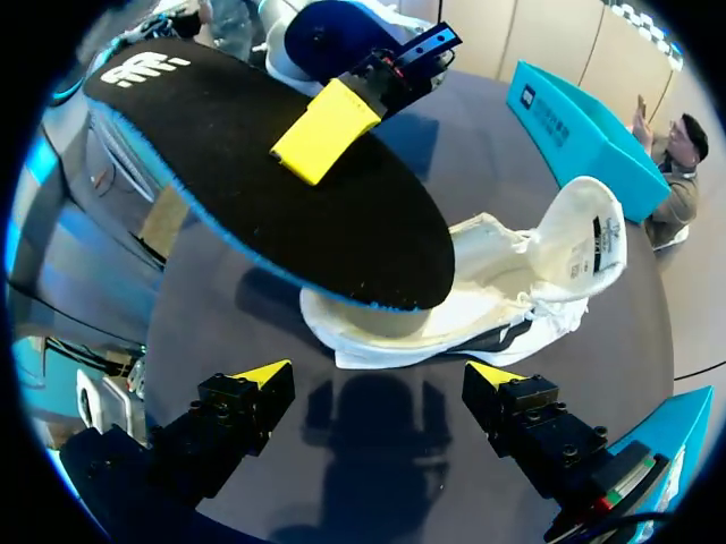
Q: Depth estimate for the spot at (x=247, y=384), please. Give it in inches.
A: about 2.7 inches
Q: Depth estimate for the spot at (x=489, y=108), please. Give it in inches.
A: about 16.1 inches
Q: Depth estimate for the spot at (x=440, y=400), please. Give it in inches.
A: about 7.8 inches
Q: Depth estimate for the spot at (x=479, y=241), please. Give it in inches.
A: about 5.9 inches
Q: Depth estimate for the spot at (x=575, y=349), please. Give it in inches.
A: about 8.2 inches
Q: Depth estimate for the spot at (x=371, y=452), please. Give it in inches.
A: about 7.1 inches
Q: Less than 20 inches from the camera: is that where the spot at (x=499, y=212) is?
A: yes
